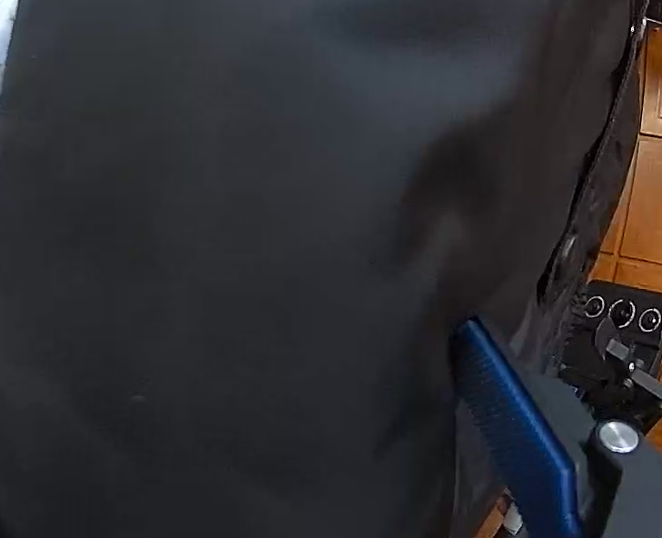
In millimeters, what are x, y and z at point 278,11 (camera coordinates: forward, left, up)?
(74, 7, 37)

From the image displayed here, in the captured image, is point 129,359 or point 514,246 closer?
point 129,359

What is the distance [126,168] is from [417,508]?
3.57 inches

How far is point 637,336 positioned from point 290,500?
1.197 ft

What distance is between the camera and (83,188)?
75 millimetres

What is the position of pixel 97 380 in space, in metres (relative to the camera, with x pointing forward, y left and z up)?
(0.081, 0.035, -0.018)

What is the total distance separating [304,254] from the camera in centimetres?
8.5

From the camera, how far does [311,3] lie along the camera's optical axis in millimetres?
75

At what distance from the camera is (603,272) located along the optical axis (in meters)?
1.579

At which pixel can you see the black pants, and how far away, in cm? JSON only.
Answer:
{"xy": [290, 148], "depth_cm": 8.0}

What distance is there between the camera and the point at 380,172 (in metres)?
0.085

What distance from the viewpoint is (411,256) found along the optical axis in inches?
3.71

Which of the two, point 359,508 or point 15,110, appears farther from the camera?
point 359,508

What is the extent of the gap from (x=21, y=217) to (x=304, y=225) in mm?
43

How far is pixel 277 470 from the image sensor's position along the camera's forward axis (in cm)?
9.4

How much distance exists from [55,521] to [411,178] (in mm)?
84

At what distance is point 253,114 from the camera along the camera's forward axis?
0.077 metres

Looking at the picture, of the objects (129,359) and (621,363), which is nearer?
(129,359)
